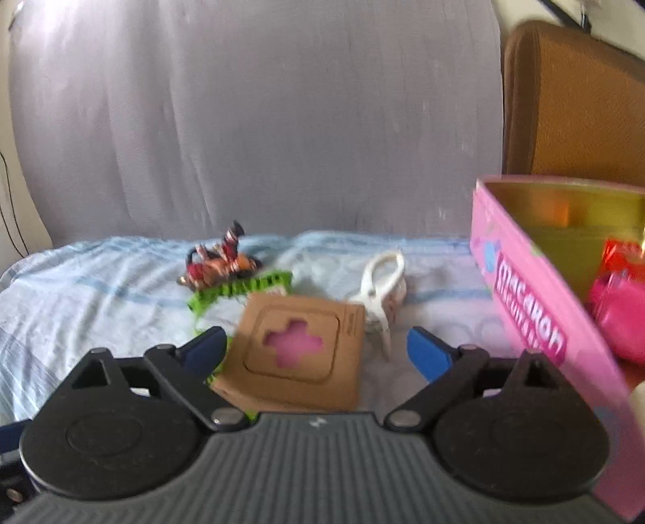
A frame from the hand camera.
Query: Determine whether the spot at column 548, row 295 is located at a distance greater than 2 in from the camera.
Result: yes
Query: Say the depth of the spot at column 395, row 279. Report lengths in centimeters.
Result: That's 20.3 cm.
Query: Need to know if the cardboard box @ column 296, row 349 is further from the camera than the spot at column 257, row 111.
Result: no
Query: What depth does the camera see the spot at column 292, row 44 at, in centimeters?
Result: Maybe 23.4 cm.
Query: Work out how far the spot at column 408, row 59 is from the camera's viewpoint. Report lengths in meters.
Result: That's 0.225 m.
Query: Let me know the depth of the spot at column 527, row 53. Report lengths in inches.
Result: It's roughly 6.9 in from the lens.
